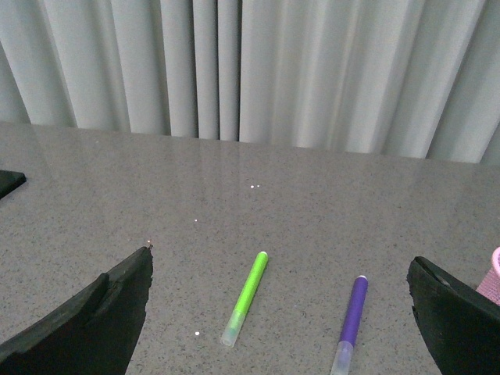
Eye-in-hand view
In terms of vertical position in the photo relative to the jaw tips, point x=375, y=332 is further down.
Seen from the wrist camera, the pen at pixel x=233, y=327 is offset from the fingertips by 2.6 centimetres to the left.
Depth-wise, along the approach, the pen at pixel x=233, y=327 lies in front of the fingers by 13.3 centimetres.
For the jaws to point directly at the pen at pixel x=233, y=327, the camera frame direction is down.
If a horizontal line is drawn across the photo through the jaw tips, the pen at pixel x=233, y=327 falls below it.
